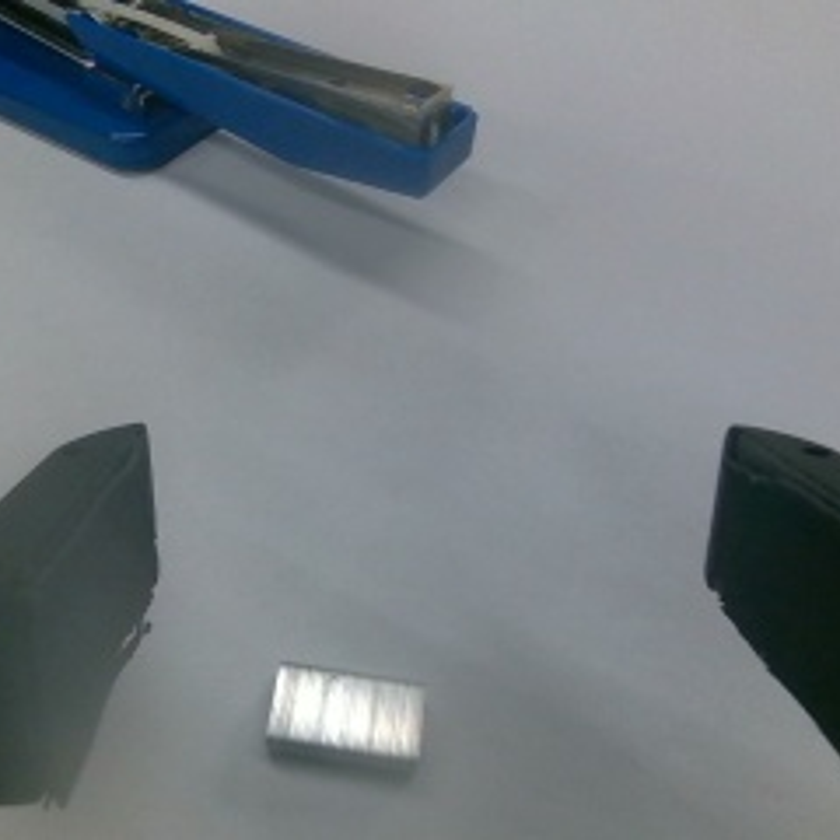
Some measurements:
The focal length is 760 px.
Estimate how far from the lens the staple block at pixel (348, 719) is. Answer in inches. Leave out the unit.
4.8
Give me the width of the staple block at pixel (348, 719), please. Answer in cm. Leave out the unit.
1.3
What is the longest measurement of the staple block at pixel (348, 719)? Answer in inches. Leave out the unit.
1.0
